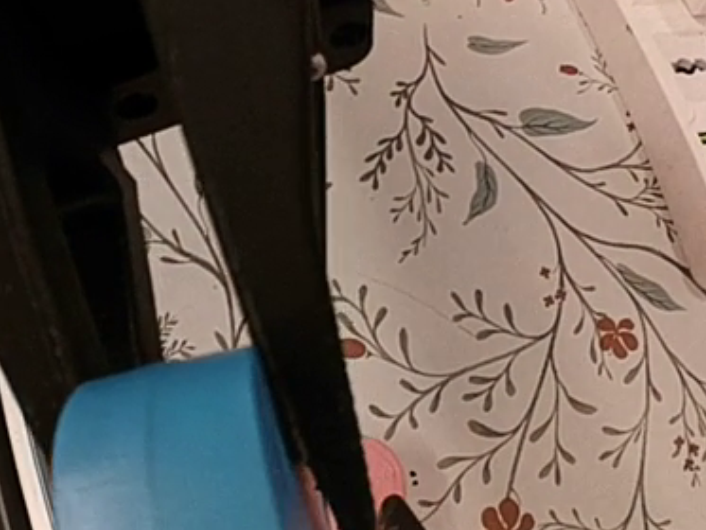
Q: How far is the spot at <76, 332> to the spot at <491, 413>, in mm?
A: 165 mm
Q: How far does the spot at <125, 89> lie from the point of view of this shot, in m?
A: 0.101 m
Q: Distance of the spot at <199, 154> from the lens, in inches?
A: 2.3 in
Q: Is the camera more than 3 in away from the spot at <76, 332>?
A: no
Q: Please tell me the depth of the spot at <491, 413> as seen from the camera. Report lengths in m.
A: 0.202 m
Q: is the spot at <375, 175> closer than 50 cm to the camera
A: yes
